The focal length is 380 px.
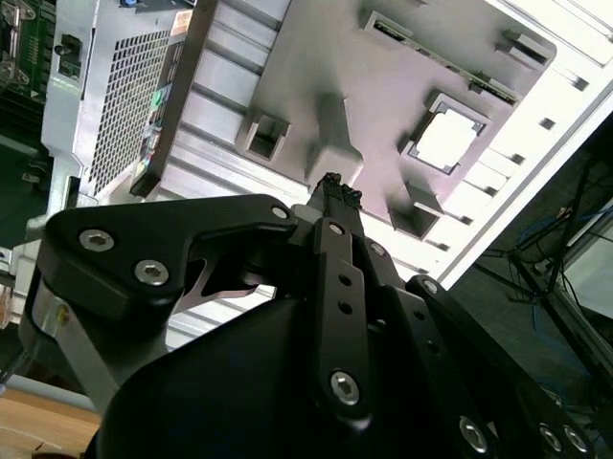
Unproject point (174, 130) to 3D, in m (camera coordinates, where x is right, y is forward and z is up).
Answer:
(-0.120, 0.350, 0.090)

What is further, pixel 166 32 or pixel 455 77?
pixel 455 77

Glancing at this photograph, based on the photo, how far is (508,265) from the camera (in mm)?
1374

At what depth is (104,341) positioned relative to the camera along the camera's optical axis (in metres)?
0.069

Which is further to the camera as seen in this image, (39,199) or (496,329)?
(496,329)

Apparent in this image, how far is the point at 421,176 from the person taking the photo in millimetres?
378

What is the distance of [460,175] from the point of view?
1.233 ft

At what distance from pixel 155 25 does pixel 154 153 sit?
144mm

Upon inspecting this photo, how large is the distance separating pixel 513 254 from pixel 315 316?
1395mm

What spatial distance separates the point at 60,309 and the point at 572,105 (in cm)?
41.7

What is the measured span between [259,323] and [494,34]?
336 mm

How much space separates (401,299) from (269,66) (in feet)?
0.947

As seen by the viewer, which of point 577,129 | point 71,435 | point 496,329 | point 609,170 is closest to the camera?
point 577,129

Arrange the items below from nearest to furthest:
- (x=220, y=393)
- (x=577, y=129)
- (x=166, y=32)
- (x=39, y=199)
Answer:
1. (x=220, y=393)
2. (x=166, y=32)
3. (x=39, y=199)
4. (x=577, y=129)

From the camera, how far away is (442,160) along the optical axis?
0.353 m

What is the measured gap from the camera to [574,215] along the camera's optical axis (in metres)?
1.162

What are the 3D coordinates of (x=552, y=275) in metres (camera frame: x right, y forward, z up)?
(0.721, 1.097, -0.141)

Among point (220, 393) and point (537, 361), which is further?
point (537, 361)

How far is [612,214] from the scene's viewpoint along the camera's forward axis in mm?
1179

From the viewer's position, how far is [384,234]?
16.74 inches

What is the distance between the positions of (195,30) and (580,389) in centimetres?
228.5

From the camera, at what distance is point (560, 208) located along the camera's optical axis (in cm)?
132.8

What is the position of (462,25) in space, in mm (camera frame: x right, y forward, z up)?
(128, 306, 165)
